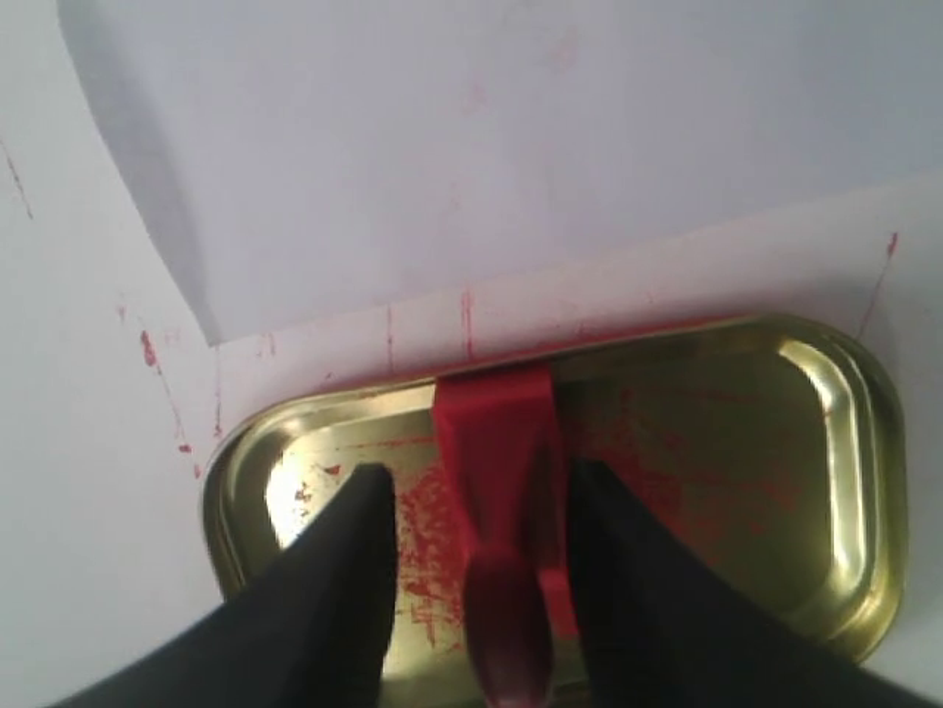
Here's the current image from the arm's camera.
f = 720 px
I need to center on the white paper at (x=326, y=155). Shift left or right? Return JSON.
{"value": "left"}
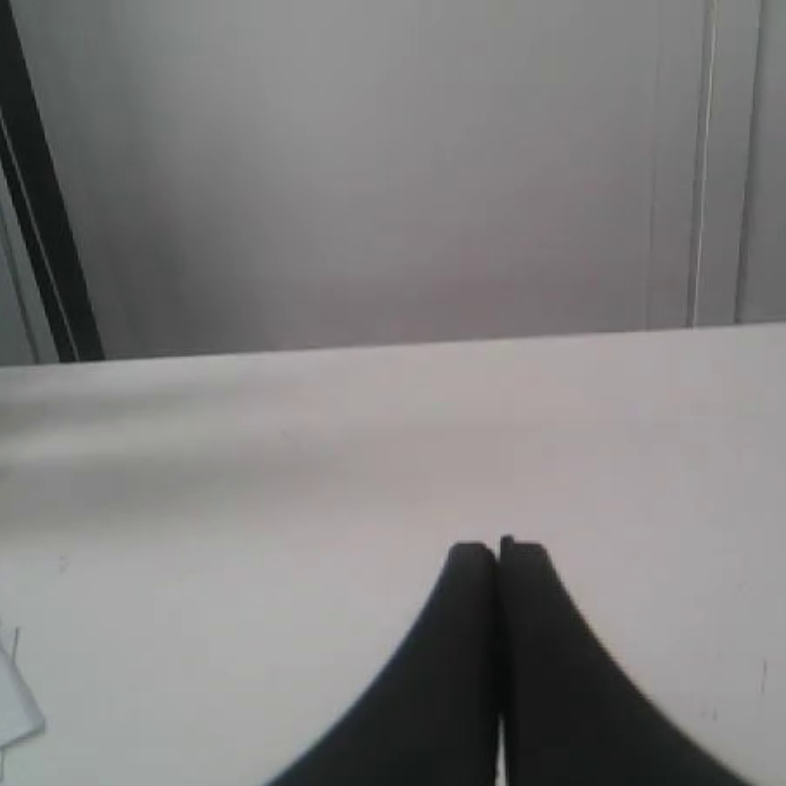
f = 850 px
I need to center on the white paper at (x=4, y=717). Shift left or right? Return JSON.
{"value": "left"}
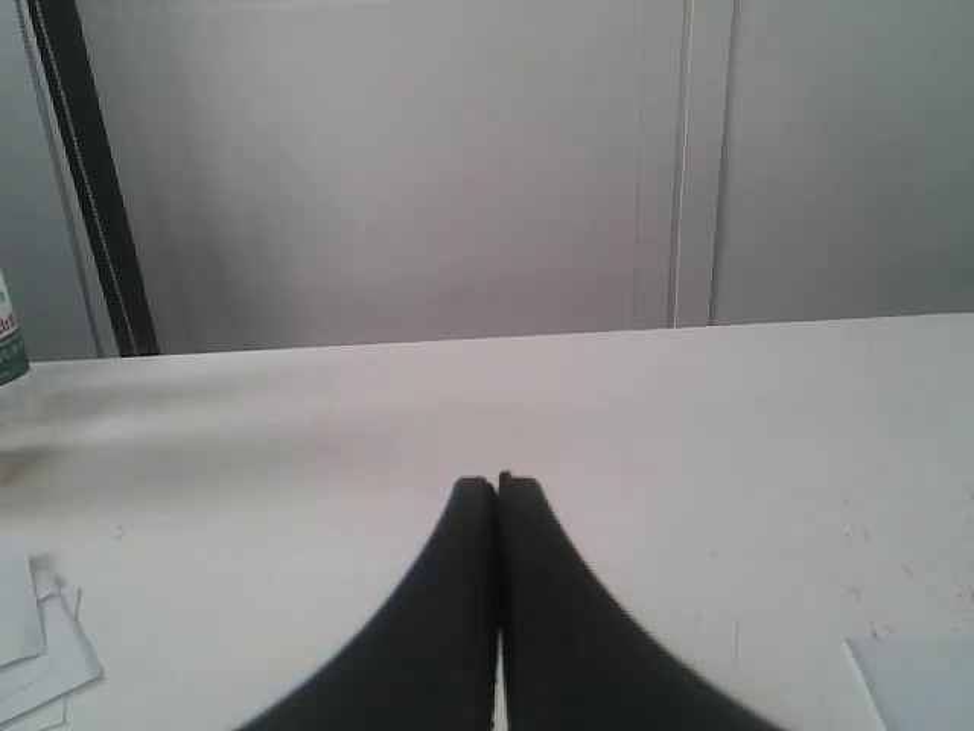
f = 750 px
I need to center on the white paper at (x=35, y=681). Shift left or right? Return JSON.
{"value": "left"}
